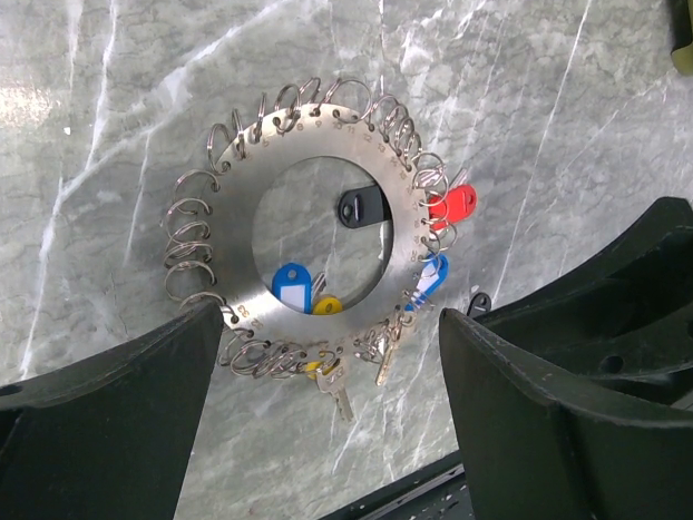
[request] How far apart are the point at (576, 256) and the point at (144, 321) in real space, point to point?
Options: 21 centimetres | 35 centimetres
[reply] 35 centimetres
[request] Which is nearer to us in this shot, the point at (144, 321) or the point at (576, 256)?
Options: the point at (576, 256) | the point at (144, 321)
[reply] the point at (144, 321)
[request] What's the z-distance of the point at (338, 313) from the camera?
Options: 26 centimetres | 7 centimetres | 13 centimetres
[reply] 26 centimetres
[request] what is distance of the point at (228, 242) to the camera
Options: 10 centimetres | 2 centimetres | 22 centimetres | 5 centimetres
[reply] 22 centimetres
